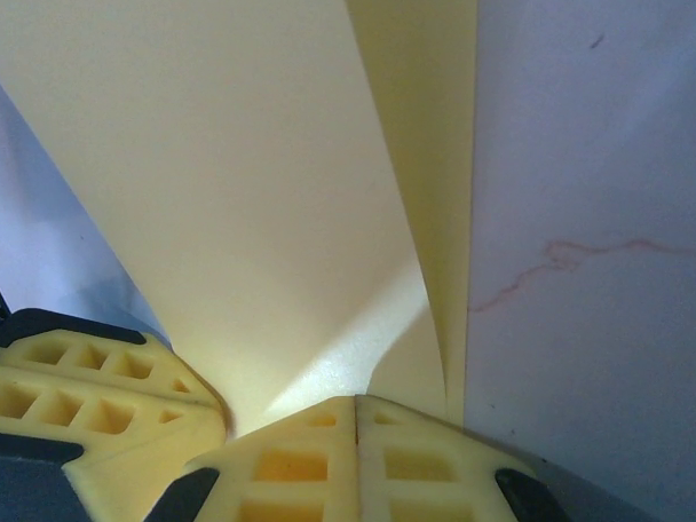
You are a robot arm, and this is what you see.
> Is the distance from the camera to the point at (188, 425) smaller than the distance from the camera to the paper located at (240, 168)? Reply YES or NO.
NO.
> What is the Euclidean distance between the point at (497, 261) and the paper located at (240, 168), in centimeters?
About 5.4 cm.
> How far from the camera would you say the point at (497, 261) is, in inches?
About 2.4 in.
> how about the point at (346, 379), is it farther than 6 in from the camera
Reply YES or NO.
NO.
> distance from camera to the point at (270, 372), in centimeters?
About 10.9 cm.
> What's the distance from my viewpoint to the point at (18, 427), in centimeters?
About 10.6 cm.
